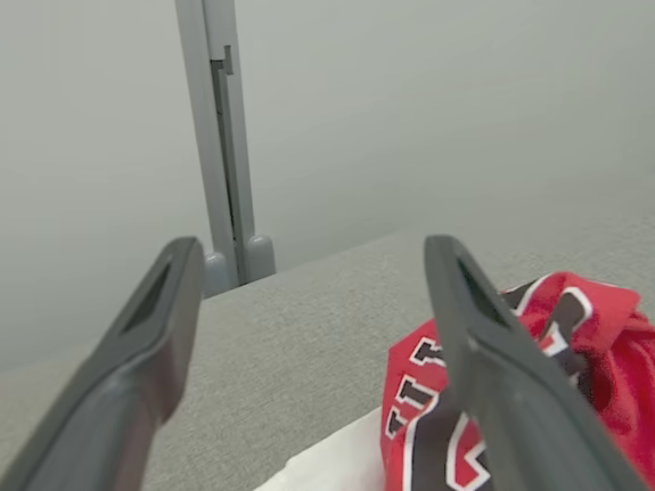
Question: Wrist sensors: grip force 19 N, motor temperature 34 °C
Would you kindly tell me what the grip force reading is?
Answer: The grip force is 19 N.

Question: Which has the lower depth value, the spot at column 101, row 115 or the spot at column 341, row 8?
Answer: the spot at column 101, row 115

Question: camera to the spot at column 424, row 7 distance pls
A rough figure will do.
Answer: 746 millimeters

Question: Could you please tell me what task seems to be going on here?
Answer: The gripper seems to be handling a piece of fabric, perhaps to pick it up or fold it.

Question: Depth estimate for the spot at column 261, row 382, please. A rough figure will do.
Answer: 368 millimeters

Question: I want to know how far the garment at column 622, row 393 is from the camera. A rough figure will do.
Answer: 182 millimeters

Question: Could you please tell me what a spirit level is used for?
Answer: A spirit level is used to check whether a surface is perfectly horizontal or vertical.

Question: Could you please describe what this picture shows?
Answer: Two grey gripper fingers reach over a grey textured surface, where a crumpled red cloth with black and white markings lies next to something white, with pale panels and a grey post behind.

